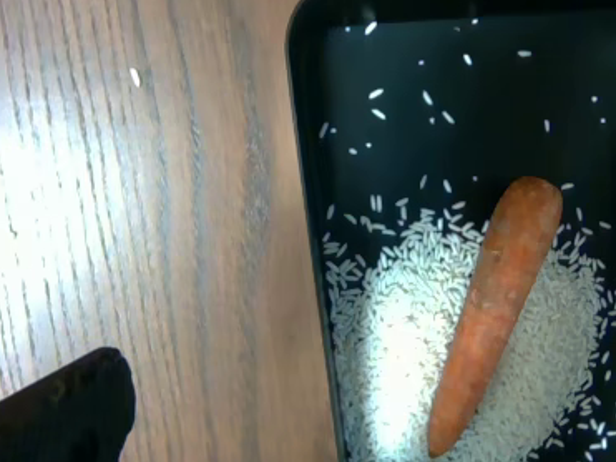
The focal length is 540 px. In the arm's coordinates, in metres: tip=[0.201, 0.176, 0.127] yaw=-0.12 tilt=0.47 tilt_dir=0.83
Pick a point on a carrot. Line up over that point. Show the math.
Carrot: at (527, 218)
Where the gripper would land: (286, 237)
Error right in the picture ≈ 0.095 m
Error up in the picture ≈ 0.009 m
Picture right, in the arm's axes = (cos(yaw), sin(yaw)) = (cos(-0.12), sin(-0.12)) = (0.993, -0.120)
Picture up, in the arm's axes = (-sin(yaw), cos(yaw)) = (0.120, 0.993)
Move = error right × picture right + error up × picture up = 0.095 × (0.993, -0.120) + 0.009 × (0.120, 0.993) = (0.095, -0.002) m
Target = tip + move = (0.201, 0.176) + (0.095, -0.002) = (0.296, 0.174) m
Distance to move = √(0.095² + (-0.002)²) = 0.095 m
Lined up before moving (within 0.02 m)? 0.095 ≥ 0.02, so no
